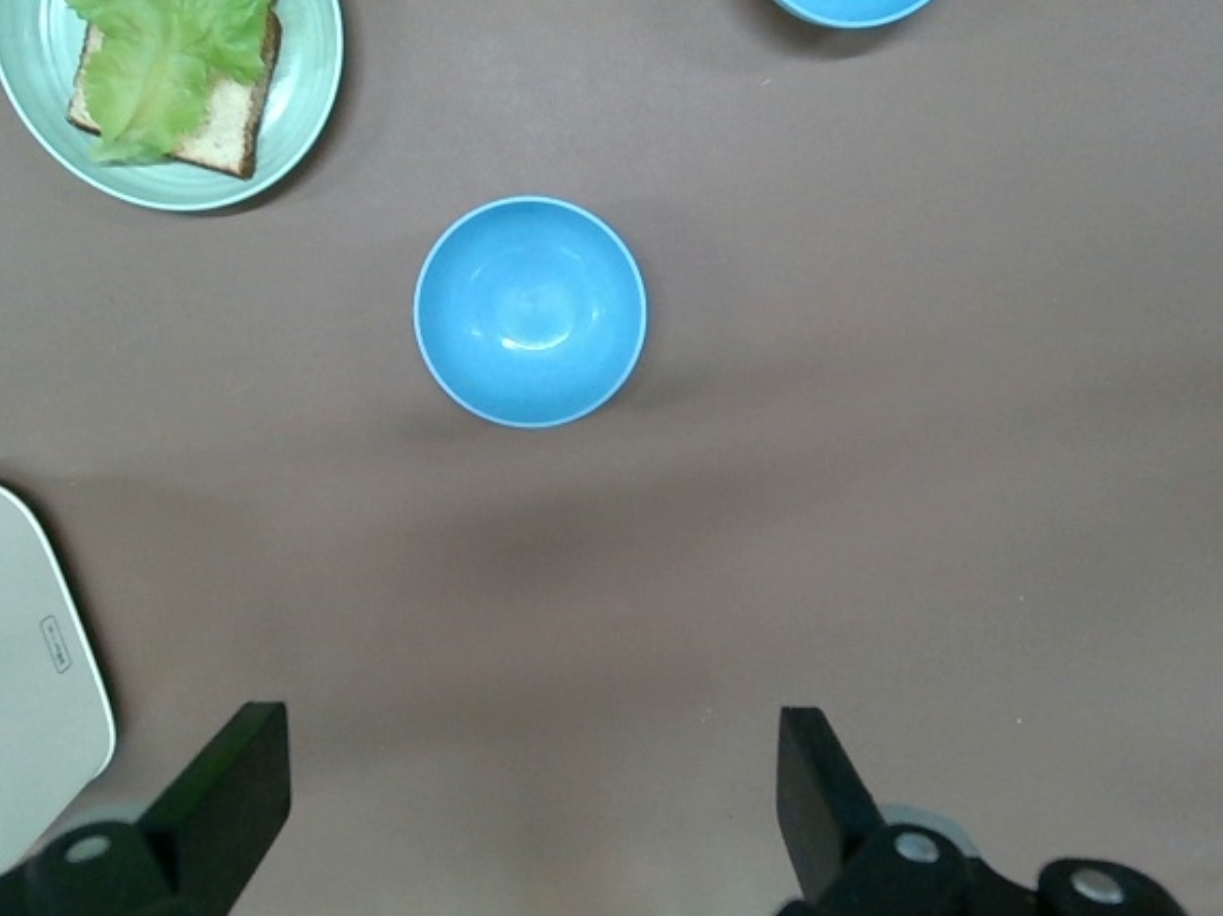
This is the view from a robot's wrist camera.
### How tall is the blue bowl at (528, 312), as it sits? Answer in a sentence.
As it sits, the blue bowl at (528, 312) is 4.8 cm tall.

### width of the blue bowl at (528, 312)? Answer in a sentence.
The breadth of the blue bowl at (528, 312) is about 13.4 cm.

